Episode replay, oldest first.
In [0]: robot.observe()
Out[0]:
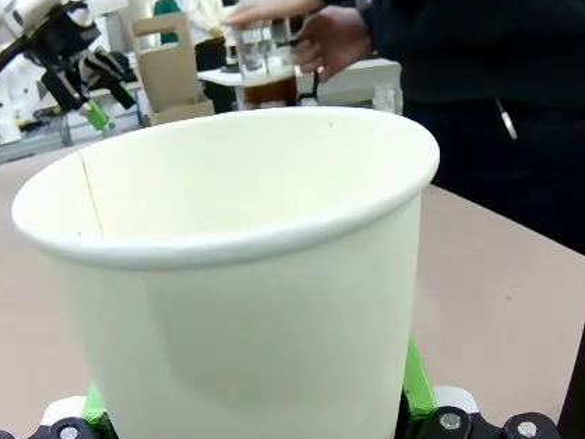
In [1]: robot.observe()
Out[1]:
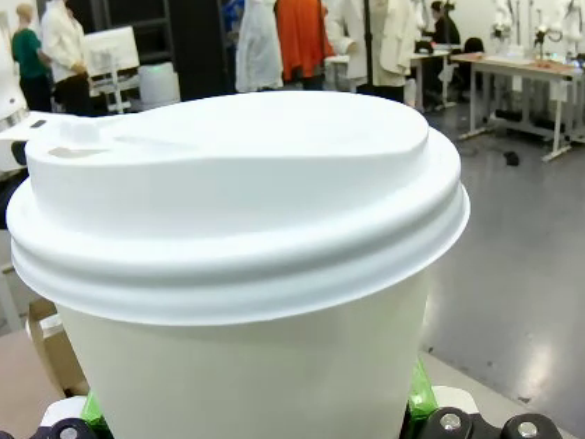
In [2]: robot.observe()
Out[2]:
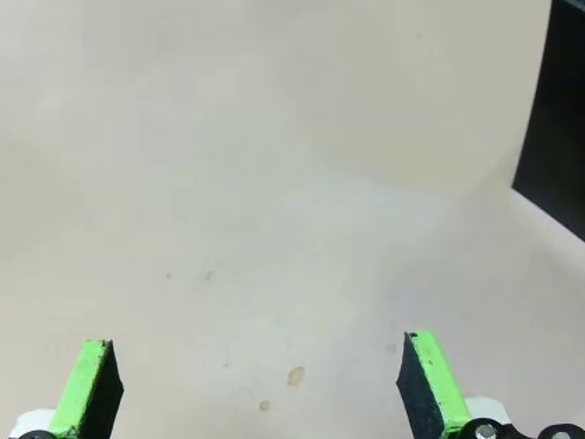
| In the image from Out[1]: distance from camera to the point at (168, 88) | 4.562 m. |
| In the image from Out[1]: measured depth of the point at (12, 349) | 0.768 m. |
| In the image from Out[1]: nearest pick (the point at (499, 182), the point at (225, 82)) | The point at (499, 182). |
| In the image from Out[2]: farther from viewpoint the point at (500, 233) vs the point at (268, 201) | The point at (268, 201). |
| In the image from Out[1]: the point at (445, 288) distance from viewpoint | 2.503 m. |
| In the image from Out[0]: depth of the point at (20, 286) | 0.423 m. |
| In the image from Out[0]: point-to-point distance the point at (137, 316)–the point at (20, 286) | 0.424 m. |
